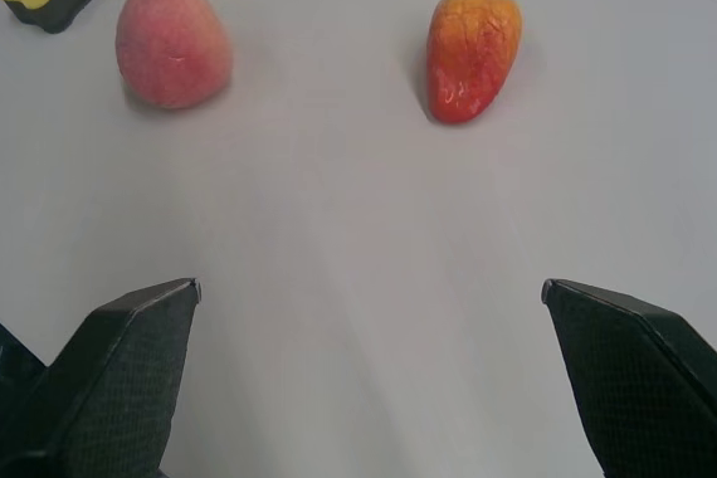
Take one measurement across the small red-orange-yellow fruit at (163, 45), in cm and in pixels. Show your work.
Real span ≈ 6.2 cm
Edge pixels: (121, 71), (215, 16)
Apparent span = √((215 - 121)² + (71 - 16)²) = 109 px
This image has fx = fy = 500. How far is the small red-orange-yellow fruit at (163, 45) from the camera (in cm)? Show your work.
Depth = focal length × real span / apparent span = 500 × 6.2 / 109 = 28.4 cm
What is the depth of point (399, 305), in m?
0.244
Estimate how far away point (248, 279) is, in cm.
25.6
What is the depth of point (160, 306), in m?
0.084
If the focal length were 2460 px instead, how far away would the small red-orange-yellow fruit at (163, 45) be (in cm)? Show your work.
Depth = focal length × real span / apparent span = 2460 × 6.2 / 109 = 139.9 cm
